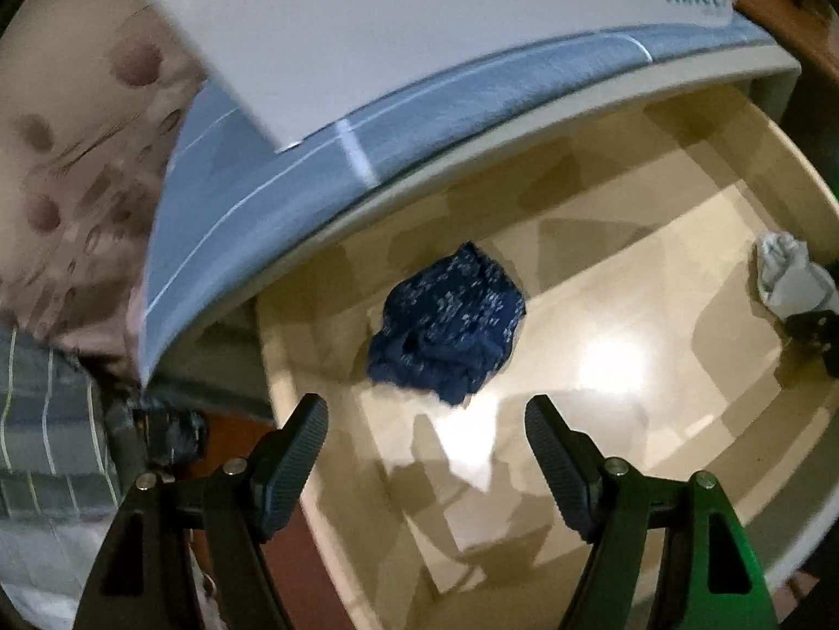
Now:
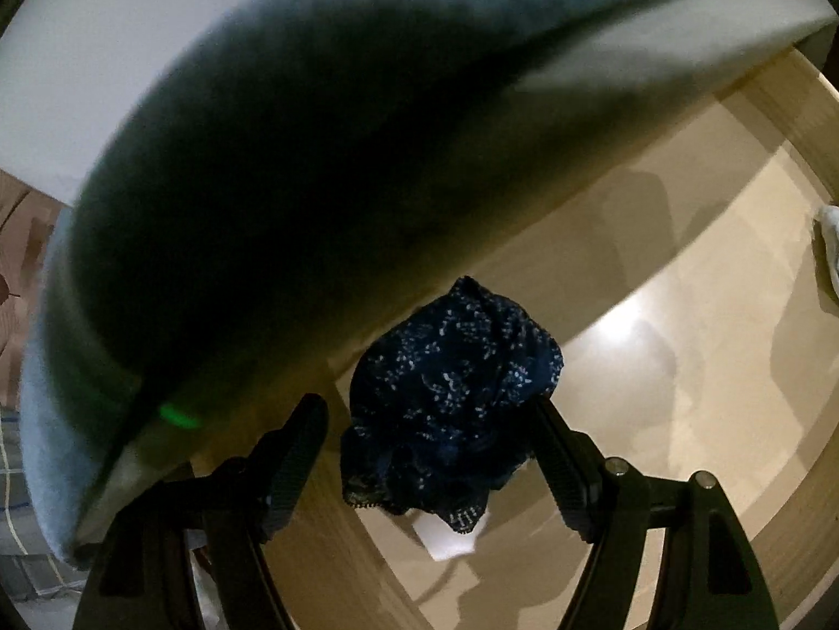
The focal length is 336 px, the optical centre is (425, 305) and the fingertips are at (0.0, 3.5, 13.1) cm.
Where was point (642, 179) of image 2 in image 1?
[603, 198]
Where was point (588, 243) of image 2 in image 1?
[556, 234]
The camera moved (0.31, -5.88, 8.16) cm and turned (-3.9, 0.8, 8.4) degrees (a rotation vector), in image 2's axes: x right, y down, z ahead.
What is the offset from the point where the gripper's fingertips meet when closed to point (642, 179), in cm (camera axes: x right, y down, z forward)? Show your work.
Match in image 1: (603, 198)
Lens distortion: too large to triangulate
Depth by eye ≈ 14.6 cm
Right of the camera ≈ 11.9 cm
Down from the camera ≈ -6.9 cm
From the fingertips = (right, down, depth) − fingertips = (11.9, -6.9, 14.6) − (0.0, 3.5, 13.1) = (11.9, -10.4, 1.5) cm
Between the fingers? no
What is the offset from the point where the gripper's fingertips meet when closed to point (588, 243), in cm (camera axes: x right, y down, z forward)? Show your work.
Match in image 1: (556, 234)
Lens distortion: too large to triangulate
Depth by eye ≈ 14.8 cm
Right of the camera ≈ 7.9 cm
Down from the camera ≈ -3.0 cm
From the fingertips = (right, down, depth) − fingertips = (7.9, -3.0, 14.8) − (0.0, 3.5, 13.1) = (7.9, -6.5, 1.7) cm
Between the fingers? no
